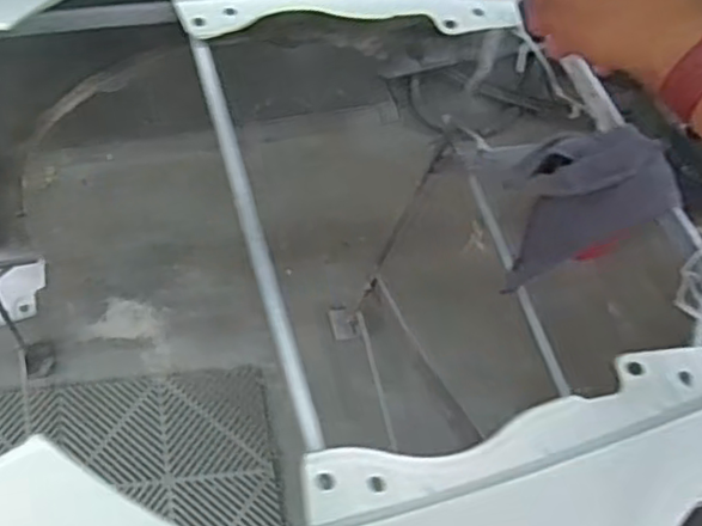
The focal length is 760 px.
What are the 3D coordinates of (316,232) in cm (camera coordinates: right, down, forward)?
(-9.5, -7.6, 181.0)

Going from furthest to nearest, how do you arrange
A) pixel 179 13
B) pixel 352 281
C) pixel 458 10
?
pixel 352 281 → pixel 458 10 → pixel 179 13

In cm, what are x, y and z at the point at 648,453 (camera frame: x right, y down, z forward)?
(18.4, 12.1, 55.8)

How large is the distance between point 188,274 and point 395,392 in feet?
1.594

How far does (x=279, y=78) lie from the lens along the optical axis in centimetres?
182.6

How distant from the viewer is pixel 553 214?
767 mm

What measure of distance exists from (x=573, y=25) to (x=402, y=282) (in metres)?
1.343

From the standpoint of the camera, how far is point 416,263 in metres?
1.768

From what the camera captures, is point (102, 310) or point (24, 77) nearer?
point (24, 77)

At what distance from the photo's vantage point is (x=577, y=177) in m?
0.734

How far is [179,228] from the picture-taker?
170.2cm

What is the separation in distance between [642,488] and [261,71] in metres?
1.464

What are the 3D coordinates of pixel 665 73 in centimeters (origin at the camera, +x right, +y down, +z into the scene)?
(15.1, -9.7, 41.3)

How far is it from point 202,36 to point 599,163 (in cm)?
36.9

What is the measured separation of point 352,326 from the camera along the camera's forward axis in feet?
5.361

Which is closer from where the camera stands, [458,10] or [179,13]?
[179,13]

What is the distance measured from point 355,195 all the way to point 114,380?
702mm

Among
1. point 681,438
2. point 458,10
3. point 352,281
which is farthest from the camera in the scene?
point 352,281

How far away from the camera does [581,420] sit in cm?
54.2

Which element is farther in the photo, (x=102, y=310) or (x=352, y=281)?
(x=352, y=281)

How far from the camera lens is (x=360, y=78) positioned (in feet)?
6.047

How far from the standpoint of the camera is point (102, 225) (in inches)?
65.58

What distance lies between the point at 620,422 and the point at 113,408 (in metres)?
1.117
